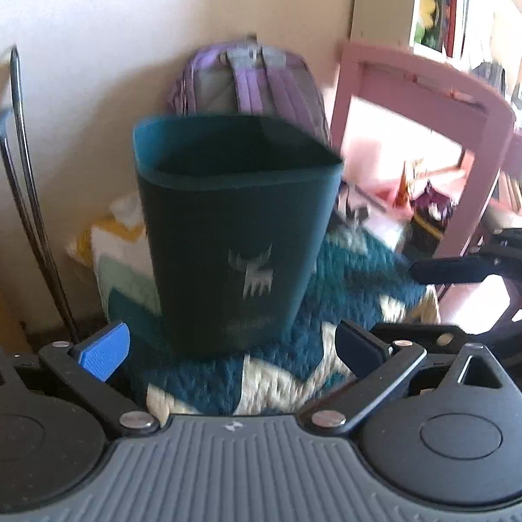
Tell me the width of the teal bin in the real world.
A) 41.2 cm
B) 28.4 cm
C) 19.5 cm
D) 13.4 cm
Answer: C
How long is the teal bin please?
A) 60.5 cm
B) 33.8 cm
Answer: B
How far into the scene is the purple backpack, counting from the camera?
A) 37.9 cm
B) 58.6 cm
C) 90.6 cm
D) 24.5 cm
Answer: B
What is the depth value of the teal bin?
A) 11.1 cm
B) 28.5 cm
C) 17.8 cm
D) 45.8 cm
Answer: B
